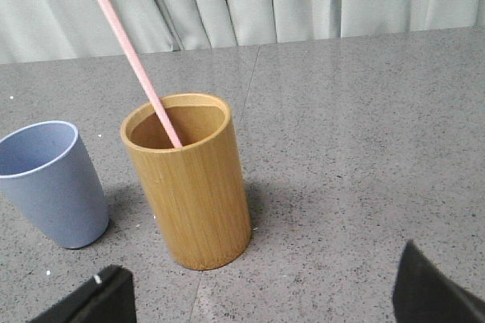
[request] How far apart sideways are the gripper tips and the pale pink chopstick at column 134, row 62, and in what direction, in m?
[reply] 0.095 m left
[request] The tan bamboo cylinder at column 193, row 183 is to the right of the end effector, true?
[reply] no
[request] In gripper-forward terms, how far away is the pale pink chopstick at column 134, row 62 from the tips, in m?
[reply] 0.215 m
[request] how far is the hand from the blue cup at column 49, row 178 at the finger tips
Measure in m.
[reply] 0.265 m
[request] Along the gripper's pointing direction, would the tan bamboo cylinder at column 193, row 183 lie beyond a 0.07 m advance?
[reply] yes
